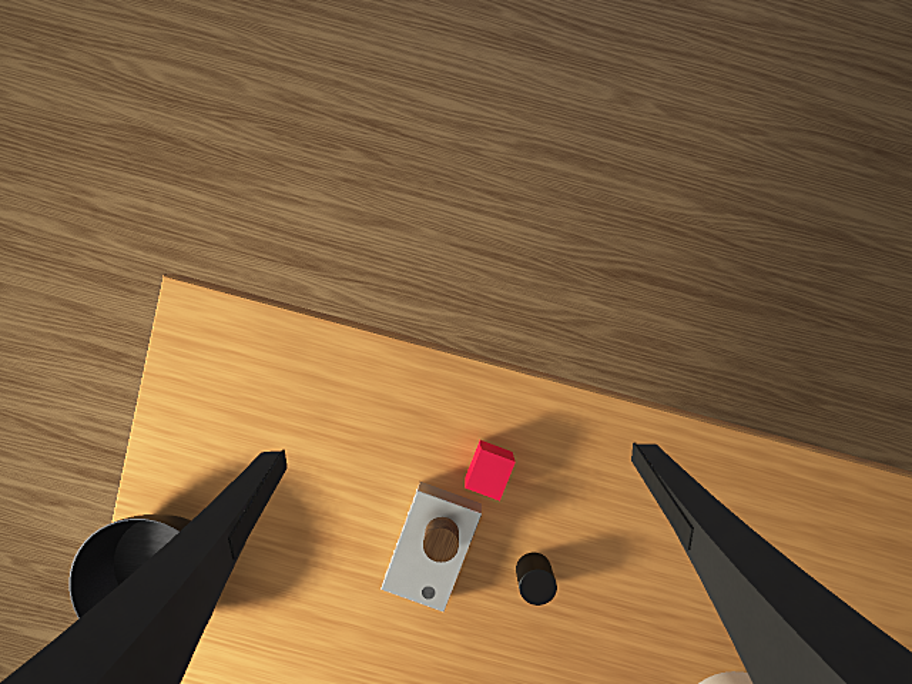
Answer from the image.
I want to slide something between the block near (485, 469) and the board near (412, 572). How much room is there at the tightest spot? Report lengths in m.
roughly 0.016 metres
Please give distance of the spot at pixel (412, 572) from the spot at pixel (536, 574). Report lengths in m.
roughly 0.095 metres
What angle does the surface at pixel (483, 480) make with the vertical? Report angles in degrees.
roughly 90 degrees
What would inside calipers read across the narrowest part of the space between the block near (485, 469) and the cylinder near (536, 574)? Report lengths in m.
roughly 0.059 metres
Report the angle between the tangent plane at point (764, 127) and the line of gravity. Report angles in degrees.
roughly 90 degrees
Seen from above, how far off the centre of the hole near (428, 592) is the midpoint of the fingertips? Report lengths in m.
roughly 0.185 metres
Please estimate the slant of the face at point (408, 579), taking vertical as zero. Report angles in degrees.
roughly 90 degrees
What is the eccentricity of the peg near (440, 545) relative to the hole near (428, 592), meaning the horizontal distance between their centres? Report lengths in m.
roughly 0.050 metres
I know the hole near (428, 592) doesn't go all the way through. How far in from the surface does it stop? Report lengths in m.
roughly 0.007 metres
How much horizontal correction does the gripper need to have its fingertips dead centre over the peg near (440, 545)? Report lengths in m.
roughly 0.135 metres
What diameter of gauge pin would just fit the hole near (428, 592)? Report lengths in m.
roughly 0.011 metres
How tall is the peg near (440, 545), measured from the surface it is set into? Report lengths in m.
roughly 0.018 metres
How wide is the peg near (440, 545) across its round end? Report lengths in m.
roughly 0.026 metres
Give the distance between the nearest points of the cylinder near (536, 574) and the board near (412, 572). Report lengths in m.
roughly 0.045 metres
